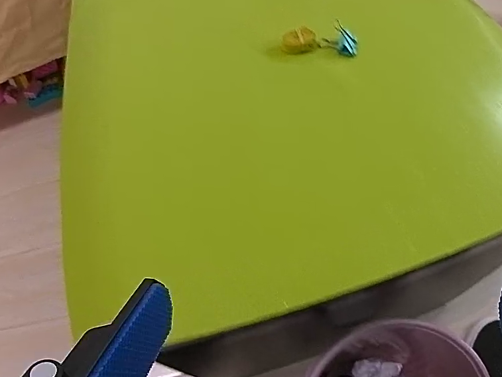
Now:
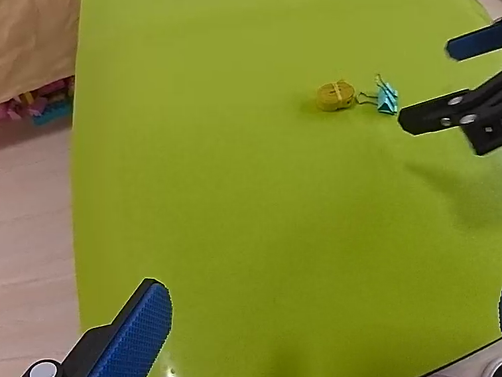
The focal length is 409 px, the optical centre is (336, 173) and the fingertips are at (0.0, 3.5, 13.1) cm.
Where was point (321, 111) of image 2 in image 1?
[285, 54]
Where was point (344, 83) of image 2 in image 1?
[306, 29]
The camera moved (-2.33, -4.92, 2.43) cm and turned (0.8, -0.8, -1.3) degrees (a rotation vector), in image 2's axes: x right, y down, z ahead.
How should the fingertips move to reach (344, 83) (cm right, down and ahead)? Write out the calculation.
Same point in image 1: (306, 29)
Lens distortion: too large to triangulate
Depth ≈ 31.9 cm
Right of the camera = (x - centre x) * depth / focal length = (344 - 336) * 31.9 / 409 = 0.6 cm
Down from the camera = (y - centre y) * depth / focal length = (83 - 173) * 31.9 / 409 = -7.0 cm
From the fingertips = (right, down, depth) - fingertips = (0.6, -7.0, 31.9) - (0.0, 3.5, 13.1) = (0.6, -10.5, 18.8) cm
Would the fingertips close on that exact spot? no
